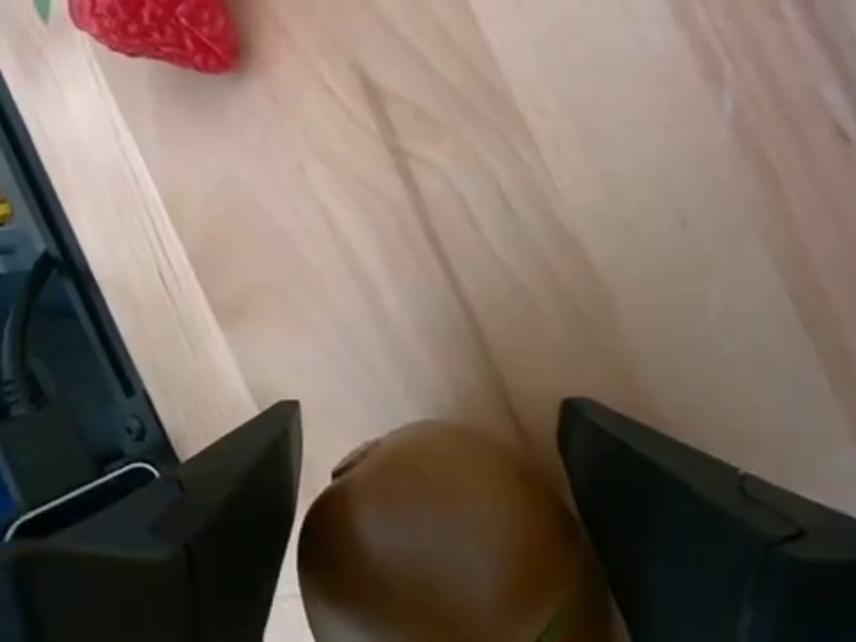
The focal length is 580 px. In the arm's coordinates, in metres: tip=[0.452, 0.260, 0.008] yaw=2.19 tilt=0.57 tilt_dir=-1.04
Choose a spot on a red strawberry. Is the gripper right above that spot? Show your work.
Red strawberry: at (179, 32)
Spot straight below the gripper: (432, 422)
Error right in the image ≈ -0.059 m
Error up in the image ≈ 0.072 m
Image right, in the arm's axes = (cos(yaw), sin(yaw)) = (cos(2.19), sin(2.19)) = (-0.580, 0.814)
Image up, in the arm's axes = (-sin(yaw), cos(yaw)) = (-0.814, -0.580)
Move = error right * image right + error up * image up = -0.059 * (-0.580, 0.814) + 0.072 * (-0.814, -0.580) = (-0.024, -0.090) m
Goal = tip + move = (0.452, 0.260) + (-0.024, -0.090) = (0.428, 0.170) m
Length of the move = sqrt((-0.024)^2 + (-0.090)^2) = 0.093 m
Lined up (within 0.02 m)? 0.093 >= 0.02, so no
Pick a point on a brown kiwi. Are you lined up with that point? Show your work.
Brown kiwi: at (448, 559)
Spot straight below the gripper: (432, 422)
Error right in the image ≈ 0.016 m
Error up in the image ≈ -0.007 m
Image right, in the arm's axes = (cos(yaw), sin(yaw)) = (cos(2.19), sin(2.19)) = (-0.580, 0.814)
Image up, in the arm's axes = (-sin(yaw), cos(yaw)) = (-0.814, -0.580)
Move = error right * image right + error up * image up = 0.016 * (-0.580, 0.814) + (-0.007) * (-0.814, -0.580) = (-0.004, 0.017) m
Goal = tip + move = (0.452, 0.260) + (-0.004, 0.017) = (0.448, 0.277) m
Length of the move = sqrt((-0.004)^2 + 0.017^2) = 0.017 m
Lined up (within 0.02 m)? 0.017 < 0.02, so yes
